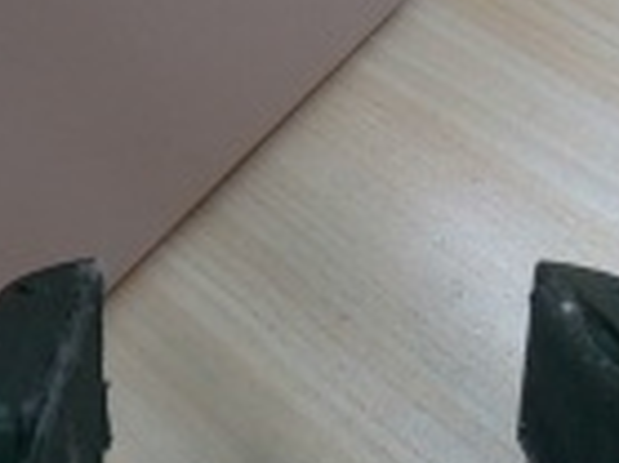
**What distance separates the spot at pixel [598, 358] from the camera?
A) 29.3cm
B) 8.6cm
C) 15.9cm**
B

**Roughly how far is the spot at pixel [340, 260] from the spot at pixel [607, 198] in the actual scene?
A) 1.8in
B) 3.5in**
A

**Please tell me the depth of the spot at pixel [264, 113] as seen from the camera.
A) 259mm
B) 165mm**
B

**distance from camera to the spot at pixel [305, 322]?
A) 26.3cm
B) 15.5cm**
B

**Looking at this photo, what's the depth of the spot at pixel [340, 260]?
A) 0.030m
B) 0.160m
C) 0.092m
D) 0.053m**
B

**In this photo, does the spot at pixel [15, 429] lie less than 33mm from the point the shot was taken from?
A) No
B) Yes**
A

